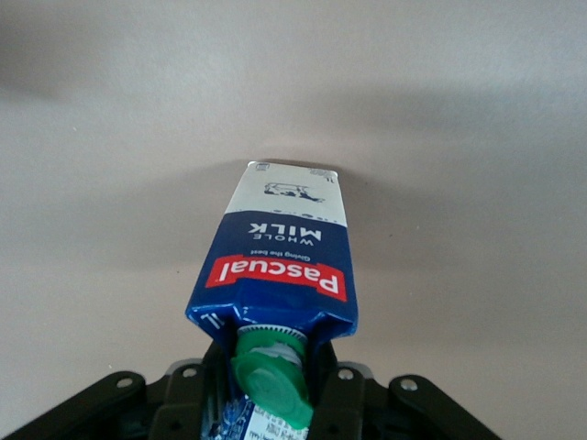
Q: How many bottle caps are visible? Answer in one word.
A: One
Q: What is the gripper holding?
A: A Pascual whole milk carton
Q: What distance is the milk @ (280, 261) from the camera at?
A: 14.9 cm
Q: Distance, point (71, 137) to the milk @ (280, 261)?
A: 27.2 cm
Q: how much behind point (132, 158) is point (419, 331)
A: 6.4 cm
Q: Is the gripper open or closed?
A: The gripper is partly open, closed around an object.
Q: Verify: point (71, 137) has smaller depth from the camera than point (298, 239).
A: Nope
